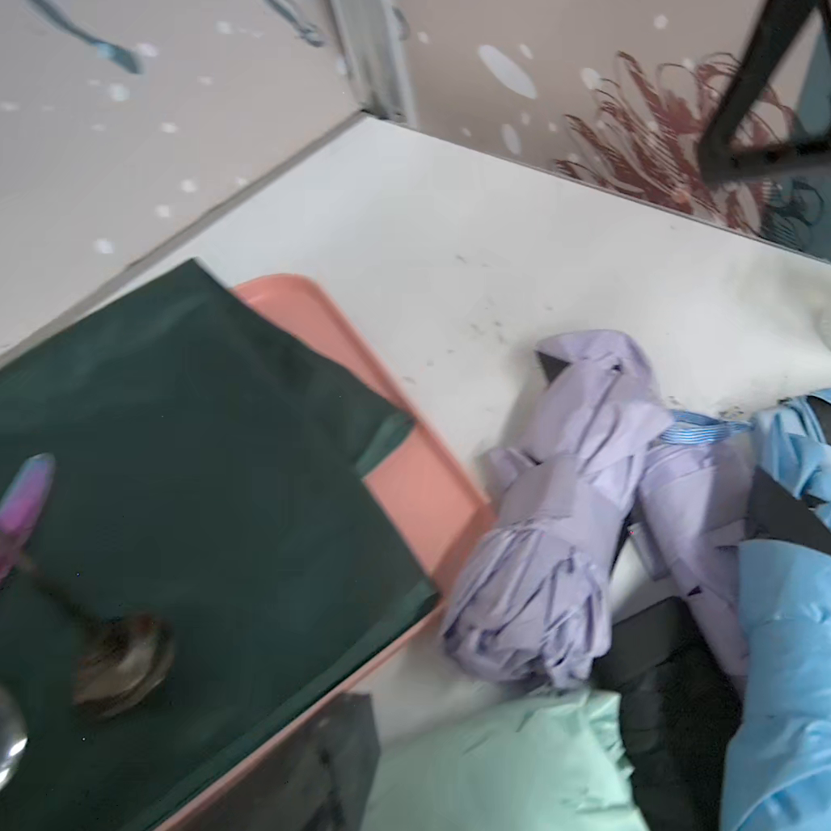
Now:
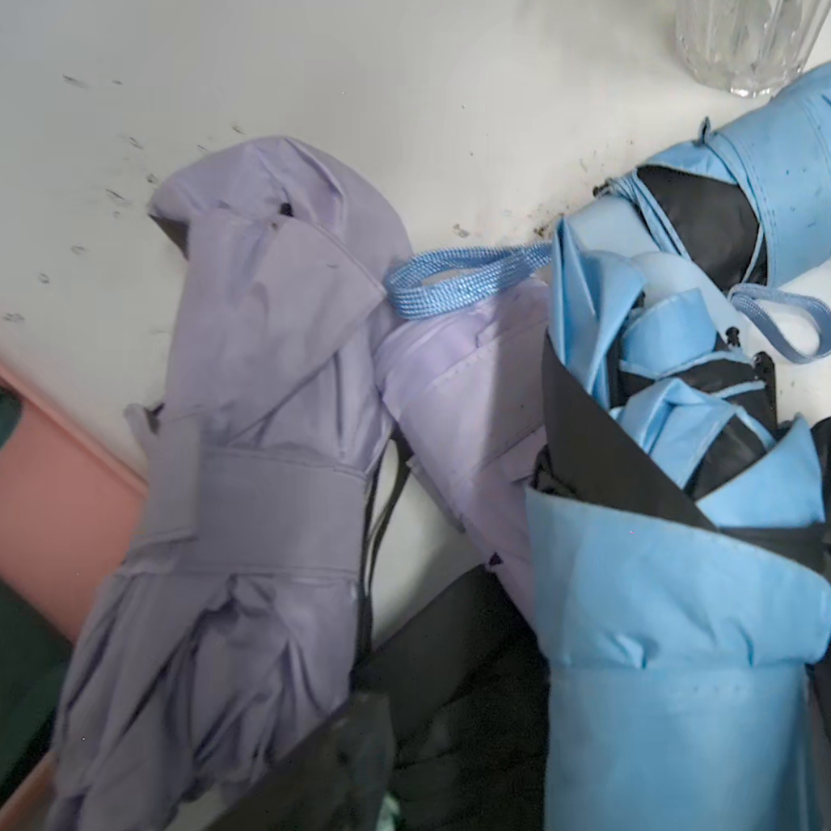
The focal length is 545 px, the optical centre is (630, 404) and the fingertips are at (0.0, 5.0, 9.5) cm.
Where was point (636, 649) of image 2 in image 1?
[819, 612]
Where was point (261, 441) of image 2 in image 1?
[592, 483]
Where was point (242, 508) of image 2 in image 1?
[584, 512]
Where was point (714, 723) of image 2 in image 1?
out of view
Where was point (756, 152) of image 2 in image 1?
out of view
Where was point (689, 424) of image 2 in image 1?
out of view
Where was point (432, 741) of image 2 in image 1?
[646, 684]
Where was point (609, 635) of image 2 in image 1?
[806, 604]
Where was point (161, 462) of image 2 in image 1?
[554, 475]
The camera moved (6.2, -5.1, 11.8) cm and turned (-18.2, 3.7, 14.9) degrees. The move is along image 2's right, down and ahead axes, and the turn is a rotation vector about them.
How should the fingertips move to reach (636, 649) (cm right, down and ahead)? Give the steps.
Match in image 1: (819, 612)
Lens distortion: small
With the camera's turn undone = (819, 612) rotated by (18.2, -3.7, -14.9) degrees = (794, 383)
Shift in y = 383 − 649 = -266 px
Pixels from centre = 383 − 404 = -21 px
Depth = (focal length × move down − pixels from centre × move ahead) ÷ shift = (545 × (-5.1) − (-21) × 11.8) ÷ (-266) = (-2779.5 − (-247.8)) ÷ (-266) = -2531.7 ÷ (-266) = 9.5 cm
Right of the camera ≈ 0.1 cm
Down from the camera ≈ 4.0 cm
From the fingertips = (right, down, depth) − fingertips = (0.1, 4.0, 9.5) − (0.0, 5.0, 9.5) = (0.1, -1.0, 0.0) cm
If I closed now, would that point be between the fingertips? yes
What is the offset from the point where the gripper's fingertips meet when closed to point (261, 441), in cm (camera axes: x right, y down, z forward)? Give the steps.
Match in image 1: (592, 483)
Lens distortion: small
With the camera's turn undone = (592, 483) rotated by (18.2, -3.7, -14.9) degrees = (556, 322)
Shift in x = 556 − 261 = 295 px
Pixels from centre = 556 − 630 = -74 px
Depth = (focal length × move right − pixels from centre × move ahead) ÷ shift = (545 × 6.2 − (-74) × 11.8) ÷ 295 = (3379 − (-873.2)) ÷ 295 = 4252.2 ÷ 295 = 14.4 cm
Right of the camera = (x − centre x) × depth ÷ focal length = (261 − 630) × 14.4 ÷ 545 = -9.7 cm
Down from the camera = (y − centre y) × depth ÷ focal length = (441 − 404) × 14.4 ÷ 545 = 1.0 cm
From the fingertips = (right, down, depth) − fingertips = (-9.7, 1.0, 14.4) − (0.0, 5.0, 9.5) = (-9.7, -4.0, 4.9) cm
If I closed now, would that point be between the fingertips? no
